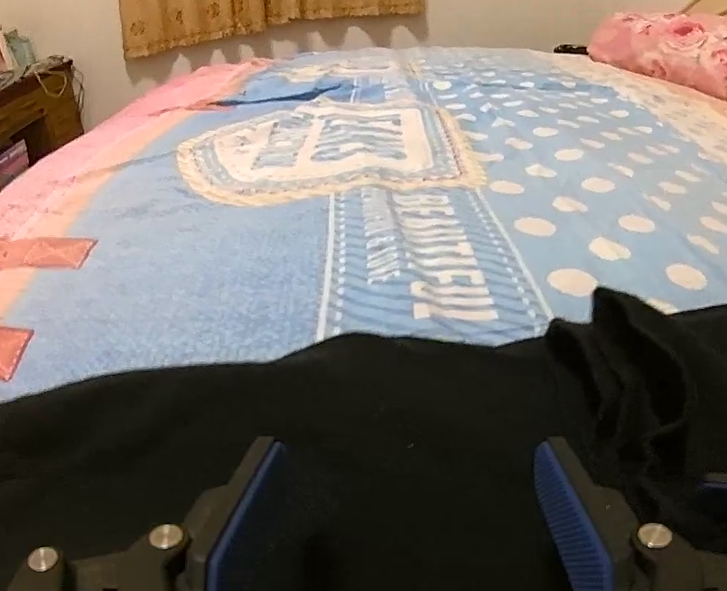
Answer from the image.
(1) Camera-to-point <169, 247> range (inches)? No need to be exact. Leave out the unit.
Solution: 13
(2) Taking depth into account, what's the distance between point <169, 247> and point <525, 138> (inches)? No need to be exact. Leave out the unit.
Solution: 15
(3) Which is the closer of the two, point <647, 149> or point <452, 321>?
Solution: point <452, 321>
(4) depth check: point <333, 282> beyond point <525, 138>? Answer yes or no.
Solution: no
(5) Guess how far point <304, 314> is from the lens. (in inches) No need to be exact. Leave out the unit.
Solution: 10
(6) What's the depth of point <472, 356> in this frame (inches)? No need to be exact. Leave out the unit.
Solution: 7
(7) I need the actual distance from point <452, 321> to point <647, 149>, not the on-screen one. (in inches) No need to be exact. Leave out the unit.
Solution: 16
(8) How far from point <304, 314> is point <472, 356> (inches)? No need to be exact. Leave out the unit.
Solution: 4
